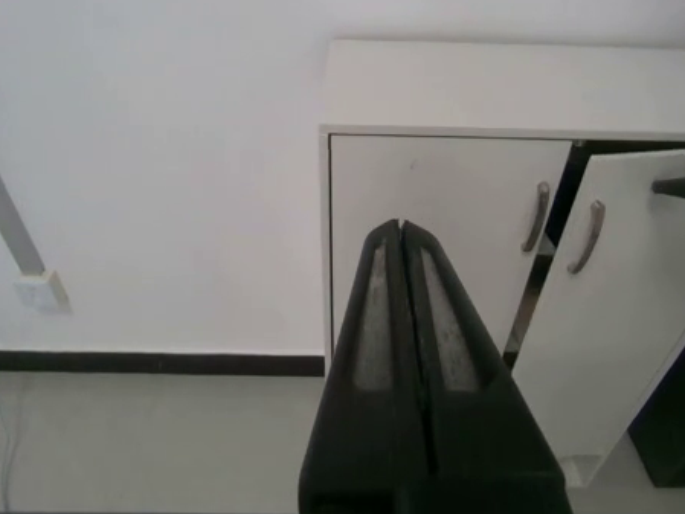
Prompt: How much deeper does the spot at (86, 75) sit in the image than the spot at (446, 127) (cm)?
Response: Approximately 27.4 cm

Prompt: What's the camera depth reading for the spot at (540, 87) (cm)?
Response: Approximately 59.8 cm

Prompt: Let me know the depth of the spot at (206, 89). Give it in cm.
Response: Approximately 79.4 cm

Prompt: I'd like the distance from the camera to the spot at (202, 208). Give it in cm.
Response: Approximately 93.2 cm

Prompt: The spot at (328, 159) is how far from the camera (cm)?
Response: Approximately 51.5 cm

Prompt: Guess how far the spot at (106, 218) is from the lens. Give it in cm.
Response: Approximately 95.1 cm

